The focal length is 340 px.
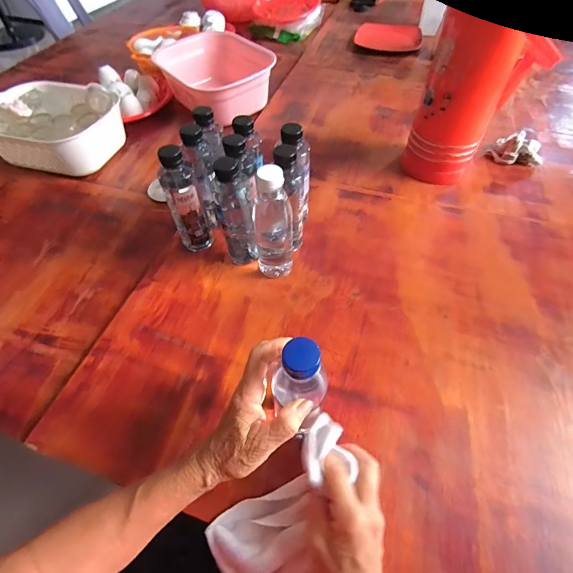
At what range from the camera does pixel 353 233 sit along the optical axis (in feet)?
1.963

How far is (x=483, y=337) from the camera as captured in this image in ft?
1.577

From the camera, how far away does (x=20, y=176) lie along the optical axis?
768 millimetres

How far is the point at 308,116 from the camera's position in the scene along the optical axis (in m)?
0.836

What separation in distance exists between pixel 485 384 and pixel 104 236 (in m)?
0.667

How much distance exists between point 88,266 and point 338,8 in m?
1.370

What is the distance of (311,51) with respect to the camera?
1074mm

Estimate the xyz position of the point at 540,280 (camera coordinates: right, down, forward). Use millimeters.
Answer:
(401, -9, 537)

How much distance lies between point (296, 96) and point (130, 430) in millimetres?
854

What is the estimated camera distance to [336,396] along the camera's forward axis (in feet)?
1.436

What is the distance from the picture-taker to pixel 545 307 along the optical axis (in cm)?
50.9

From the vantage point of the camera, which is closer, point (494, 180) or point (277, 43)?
point (494, 180)

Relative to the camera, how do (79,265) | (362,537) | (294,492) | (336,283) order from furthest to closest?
(79,265)
(336,283)
(294,492)
(362,537)

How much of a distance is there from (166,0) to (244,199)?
5.277 ft

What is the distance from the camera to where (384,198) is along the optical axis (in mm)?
654

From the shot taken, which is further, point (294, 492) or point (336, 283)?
point (336, 283)

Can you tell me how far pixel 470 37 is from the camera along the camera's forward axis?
51.8cm

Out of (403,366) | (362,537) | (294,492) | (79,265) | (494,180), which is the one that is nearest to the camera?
(362,537)

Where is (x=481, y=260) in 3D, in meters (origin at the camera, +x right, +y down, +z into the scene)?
(0.325, -0.043, 0.567)

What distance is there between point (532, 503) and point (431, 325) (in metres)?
0.224

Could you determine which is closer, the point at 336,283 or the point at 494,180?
the point at 336,283

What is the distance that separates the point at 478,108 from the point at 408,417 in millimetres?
515

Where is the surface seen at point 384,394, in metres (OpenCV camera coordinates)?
(0.126, 0.138, 0.435)
